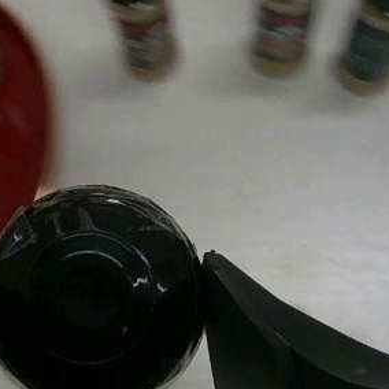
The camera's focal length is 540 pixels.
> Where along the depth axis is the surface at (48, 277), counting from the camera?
5.1 inches
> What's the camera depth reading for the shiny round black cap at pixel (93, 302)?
5.1 inches
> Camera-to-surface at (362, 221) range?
12.9 inches
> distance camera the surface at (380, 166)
13.3 inches
